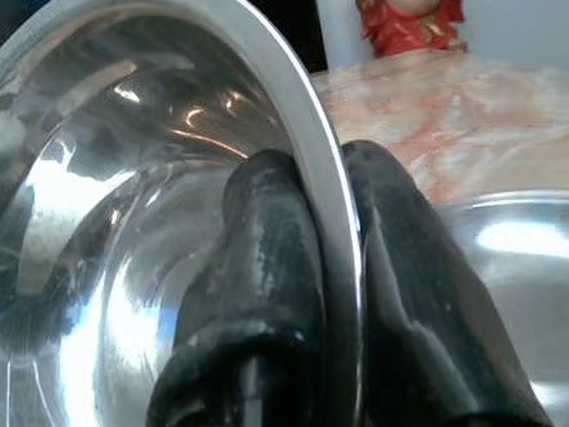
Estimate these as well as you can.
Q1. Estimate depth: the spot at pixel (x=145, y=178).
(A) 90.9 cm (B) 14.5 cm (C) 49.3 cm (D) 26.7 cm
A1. B

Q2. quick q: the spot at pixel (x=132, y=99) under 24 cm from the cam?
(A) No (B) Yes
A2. B

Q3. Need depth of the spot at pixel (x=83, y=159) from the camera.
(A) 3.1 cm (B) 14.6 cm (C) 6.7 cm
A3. B

